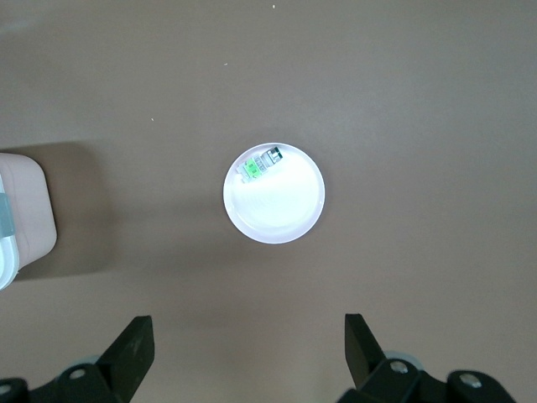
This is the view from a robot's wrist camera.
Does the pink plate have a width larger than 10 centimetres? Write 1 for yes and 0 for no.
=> 1
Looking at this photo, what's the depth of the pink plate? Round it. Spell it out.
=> Sixty-one centimetres.
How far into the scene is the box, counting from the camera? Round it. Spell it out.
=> Fifty-two centimetres.
